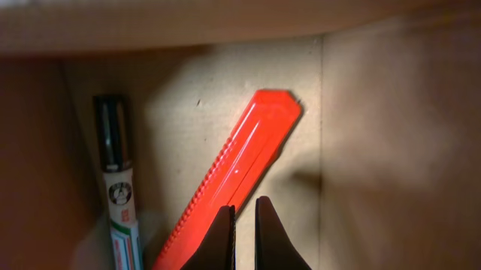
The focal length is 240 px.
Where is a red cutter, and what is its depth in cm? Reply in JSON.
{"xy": [244, 157], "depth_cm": 12.7}
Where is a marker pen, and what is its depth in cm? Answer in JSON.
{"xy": [120, 206], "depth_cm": 13.5}
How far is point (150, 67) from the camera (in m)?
0.123
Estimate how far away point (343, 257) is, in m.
0.121
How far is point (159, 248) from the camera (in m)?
0.155
